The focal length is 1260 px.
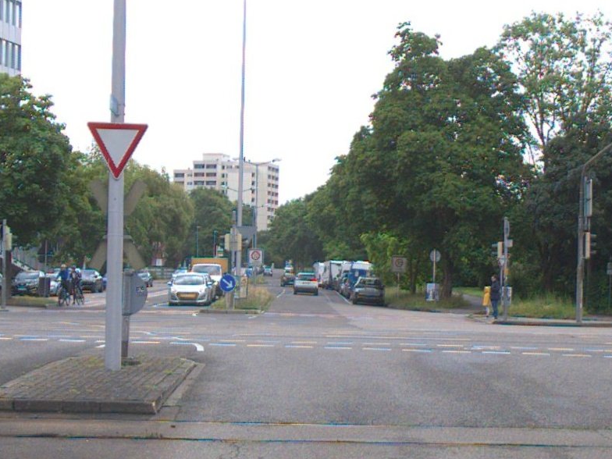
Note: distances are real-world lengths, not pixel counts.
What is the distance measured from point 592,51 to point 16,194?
33.0 m

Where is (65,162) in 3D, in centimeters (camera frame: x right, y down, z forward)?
(-976, -260, 5125)

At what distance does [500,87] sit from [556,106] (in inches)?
126

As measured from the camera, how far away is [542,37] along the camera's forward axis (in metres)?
66.8

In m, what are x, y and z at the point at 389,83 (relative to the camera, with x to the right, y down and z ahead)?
(4.52, -7.44, 68.09)

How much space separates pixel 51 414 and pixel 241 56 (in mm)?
40689

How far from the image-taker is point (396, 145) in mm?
65594

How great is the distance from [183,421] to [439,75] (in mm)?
55664

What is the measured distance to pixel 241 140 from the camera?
174 ft

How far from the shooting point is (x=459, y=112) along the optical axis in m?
66.3

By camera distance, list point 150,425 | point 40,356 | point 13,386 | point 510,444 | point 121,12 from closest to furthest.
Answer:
point 510,444, point 150,425, point 13,386, point 121,12, point 40,356

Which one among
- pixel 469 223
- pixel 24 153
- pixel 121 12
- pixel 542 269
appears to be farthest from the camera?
pixel 542 269

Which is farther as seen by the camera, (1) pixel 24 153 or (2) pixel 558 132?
(2) pixel 558 132

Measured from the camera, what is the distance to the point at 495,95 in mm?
67283

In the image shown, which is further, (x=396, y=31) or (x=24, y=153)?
(x=396, y=31)

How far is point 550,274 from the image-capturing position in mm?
70145

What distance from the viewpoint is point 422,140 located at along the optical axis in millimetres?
64895

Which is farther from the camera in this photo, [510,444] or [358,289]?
[358,289]

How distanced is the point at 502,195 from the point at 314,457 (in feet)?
204

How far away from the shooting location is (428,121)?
67.6 metres

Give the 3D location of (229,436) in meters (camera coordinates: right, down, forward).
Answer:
(-0.72, 1.87, 11.84)

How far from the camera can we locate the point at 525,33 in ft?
231

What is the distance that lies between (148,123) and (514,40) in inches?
2096
